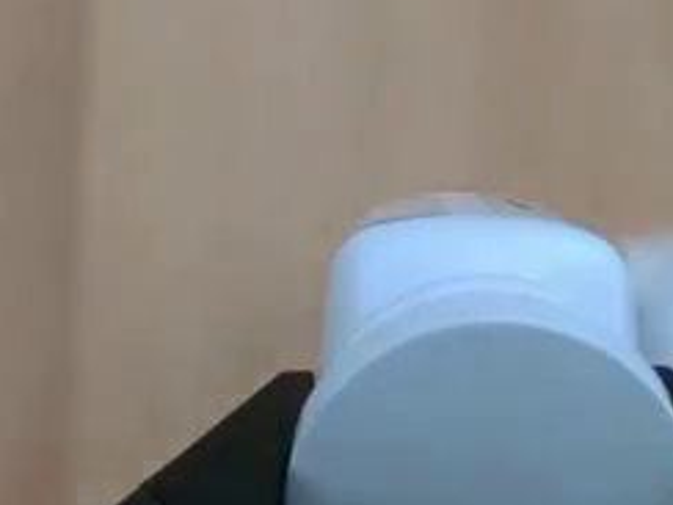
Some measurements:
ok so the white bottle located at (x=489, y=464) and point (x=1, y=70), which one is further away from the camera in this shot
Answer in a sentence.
The farther one is point (x=1, y=70).

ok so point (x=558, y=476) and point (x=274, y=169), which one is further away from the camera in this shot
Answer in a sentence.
The farther one is point (x=274, y=169).

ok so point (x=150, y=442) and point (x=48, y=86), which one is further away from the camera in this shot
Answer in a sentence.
The farther one is point (x=48, y=86).

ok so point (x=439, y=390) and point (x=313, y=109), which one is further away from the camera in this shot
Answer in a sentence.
The farther one is point (x=313, y=109).

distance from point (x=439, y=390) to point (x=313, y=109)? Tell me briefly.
Around 16.6 cm, point to point.

